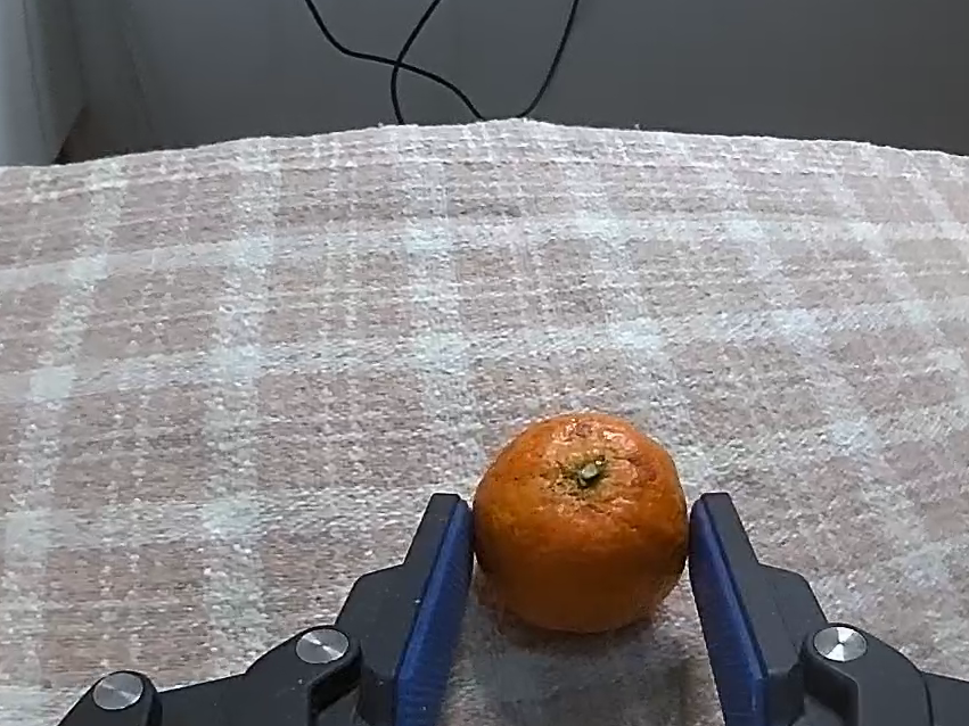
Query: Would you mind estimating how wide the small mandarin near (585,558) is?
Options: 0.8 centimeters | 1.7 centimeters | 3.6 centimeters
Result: 3.6 centimeters
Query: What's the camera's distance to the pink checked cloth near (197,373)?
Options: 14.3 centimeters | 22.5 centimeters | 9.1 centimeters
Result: 14.3 centimeters
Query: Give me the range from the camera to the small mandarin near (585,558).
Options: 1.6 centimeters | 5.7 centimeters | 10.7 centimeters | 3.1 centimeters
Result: 10.7 centimeters
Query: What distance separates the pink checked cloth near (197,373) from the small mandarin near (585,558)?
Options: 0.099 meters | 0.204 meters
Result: 0.099 meters
